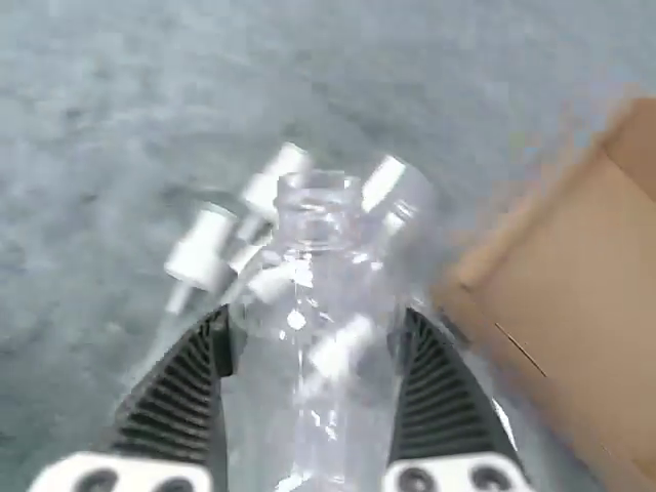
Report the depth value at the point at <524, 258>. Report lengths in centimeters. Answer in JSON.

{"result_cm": 29.4}

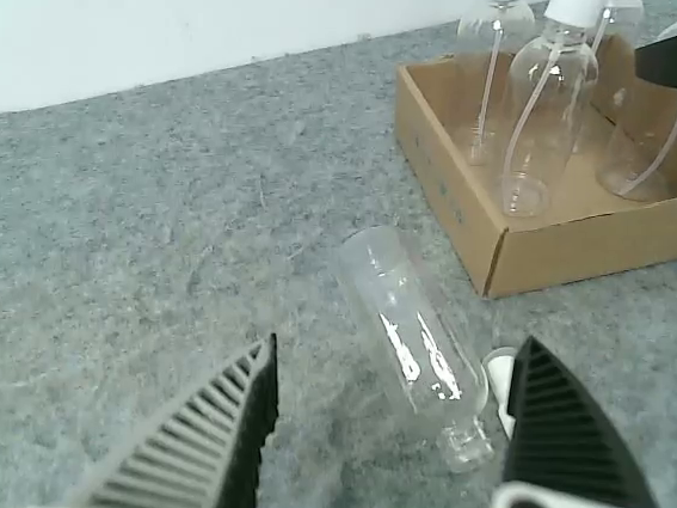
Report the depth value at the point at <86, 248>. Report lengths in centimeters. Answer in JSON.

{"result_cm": 35.6}

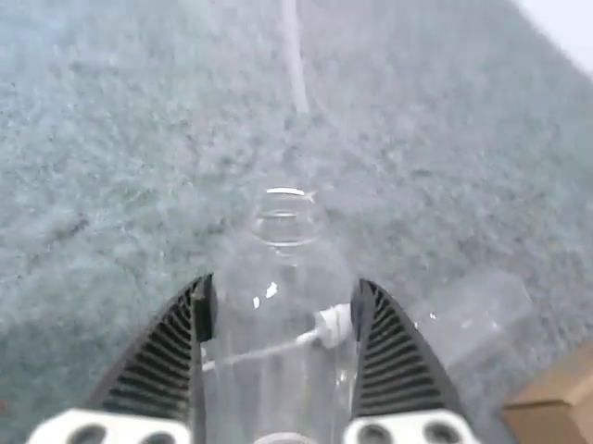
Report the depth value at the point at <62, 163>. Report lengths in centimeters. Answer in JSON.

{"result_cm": 24.7}

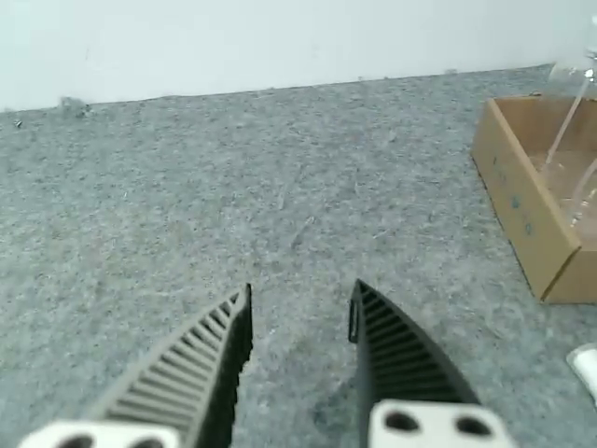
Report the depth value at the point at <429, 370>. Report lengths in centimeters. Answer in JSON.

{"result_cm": 8.8}

